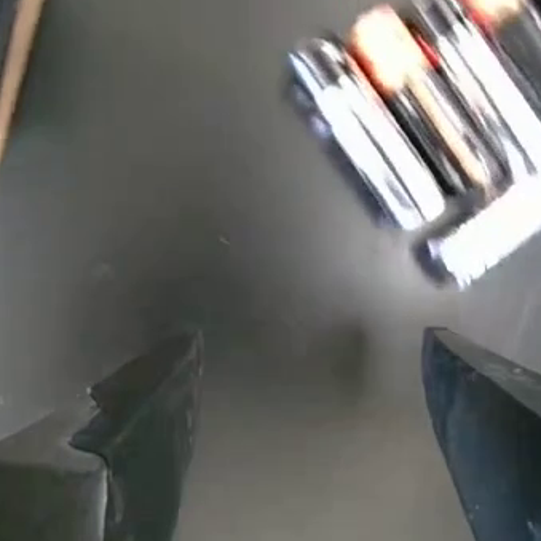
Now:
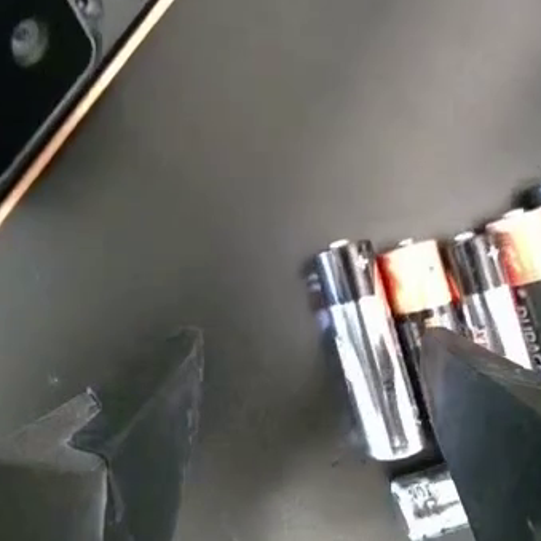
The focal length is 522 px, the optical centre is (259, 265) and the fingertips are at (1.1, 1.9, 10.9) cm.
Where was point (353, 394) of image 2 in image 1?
[372, 185]
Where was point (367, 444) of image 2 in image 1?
[396, 222]
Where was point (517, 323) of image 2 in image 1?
[498, 62]
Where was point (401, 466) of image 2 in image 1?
[429, 231]
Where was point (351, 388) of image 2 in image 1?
[367, 179]
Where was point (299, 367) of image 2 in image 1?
[324, 201]
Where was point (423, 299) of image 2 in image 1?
[403, 69]
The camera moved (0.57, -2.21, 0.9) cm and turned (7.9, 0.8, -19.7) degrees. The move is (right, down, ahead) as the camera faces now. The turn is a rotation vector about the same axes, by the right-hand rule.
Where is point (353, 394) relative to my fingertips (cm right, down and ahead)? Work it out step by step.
In image 1: (372, 185)
Lens distortion: small
Without the rotation = (372, 185) rotated by (-7.9, -0.8, 19.7) degrees = (372, 297)
Disparity in y = 297 - 394 = -97 px
Pixels from centre = 297 - 265 = 32 px
Depth = (focal length * move down - pixels from centre * move ahead) / disparity = (522 * (-2.21) - 32 * 0.9) / (-97) = (-1153.62 - 28.8) / (-97) = -1182.42 / (-97) = 12.2 cm
Right of the camera = (x - centre x) * depth / focal length = (353 - 259) * 12.2 / 522 = 2.2 cm
Down from the camera = (y - centre y) * depth / focal length = (394 - 265) * 12.2 / 522 = 3.0 cm
Offset = (right, down, depth) - fingertips = (2.2, 3.0, 12.2) - (1.1, 1.9, 10.9) = (1.1, 1.1, 1.3) cm
Would closing now pinch that exact spot? maybe
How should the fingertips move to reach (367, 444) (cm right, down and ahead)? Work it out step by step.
In image 1: (396, 222)
Lens distortion: small
Without the rotation = (396, 222) rotated by (-7.9, -0.8, 19.7) degrees = (383, 340)
Disparity in y = 340 - 444 = -104 px
Pixels from centre = 340 - 265 = 75 px
Depth = (focal length * move down - pixels from centre * move ahead) / disparity = (522 * (-2.21) - 75 * 0.9) / (-104) = (-1153.62 - 67.5) / (-104) = -1221.12 / (-104) = 11.7 cm
Right of the camera = (x - centre x) * depth / focal length = (367 - 259) * 11.7 / 522 = 2.4 cm
Down from the camera = (y - centre y) * depth / focal length = (444 - 265) * 11.7 / 522 = 4.0 cm
Offset = (right, down, depth) - fingertips = (2.4, 4.0, 11.7) - (1.1, 1.9, 10.9) = (1.3, 2.1, 0.8) cm
Would closing now pinch that exact spot? no
